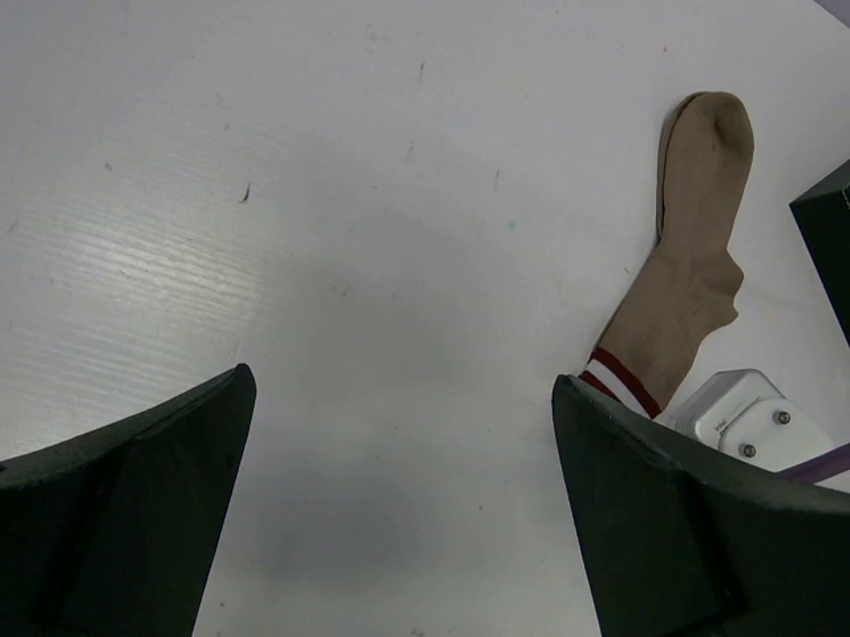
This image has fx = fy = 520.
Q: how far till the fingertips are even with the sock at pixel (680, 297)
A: 19.4cm.
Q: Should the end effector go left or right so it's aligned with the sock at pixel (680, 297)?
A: Right.
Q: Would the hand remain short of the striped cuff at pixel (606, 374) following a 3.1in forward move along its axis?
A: Yep.
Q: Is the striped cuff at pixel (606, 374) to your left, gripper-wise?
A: Nope.
